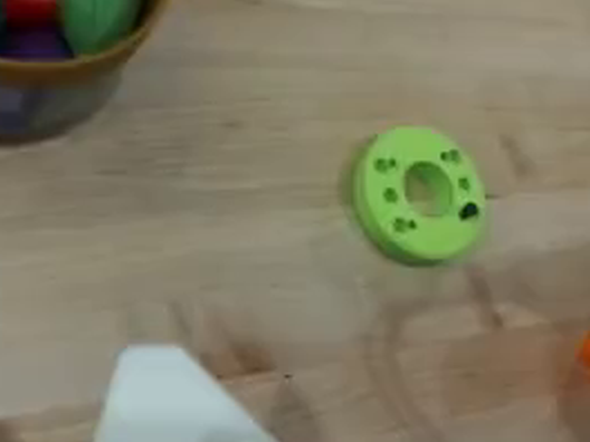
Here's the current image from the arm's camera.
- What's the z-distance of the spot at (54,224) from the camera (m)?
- About 0.420 metres from the camera.
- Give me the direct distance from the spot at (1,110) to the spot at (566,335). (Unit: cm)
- That's roughly 37.4 centimetres.
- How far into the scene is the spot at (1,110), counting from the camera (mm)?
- The depth is 375 millimetres.
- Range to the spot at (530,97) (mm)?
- Close to 595 millimetres.
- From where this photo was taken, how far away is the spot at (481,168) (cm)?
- 55.2 centimetres, roughly.
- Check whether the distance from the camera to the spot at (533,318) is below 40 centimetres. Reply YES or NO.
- NO
